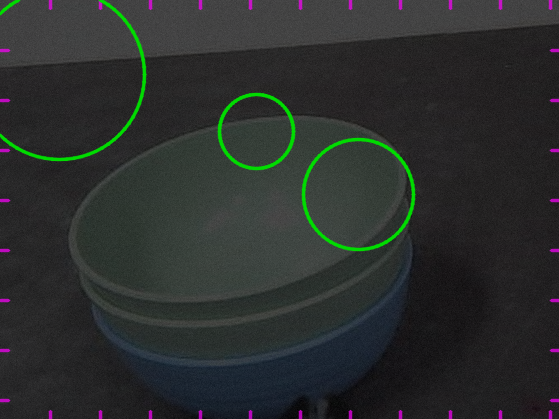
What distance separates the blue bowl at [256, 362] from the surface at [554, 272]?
181 mm
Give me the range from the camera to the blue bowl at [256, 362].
261 mm
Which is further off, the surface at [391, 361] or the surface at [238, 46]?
the surface at [238, 46]
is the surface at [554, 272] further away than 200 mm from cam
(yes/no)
yes
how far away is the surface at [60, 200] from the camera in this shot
545 mm
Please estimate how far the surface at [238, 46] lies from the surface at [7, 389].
523 mm
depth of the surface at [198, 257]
372 mm
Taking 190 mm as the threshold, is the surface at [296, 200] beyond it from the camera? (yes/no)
yes
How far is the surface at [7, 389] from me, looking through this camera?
360 mm
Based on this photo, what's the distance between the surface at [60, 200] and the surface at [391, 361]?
305 mm
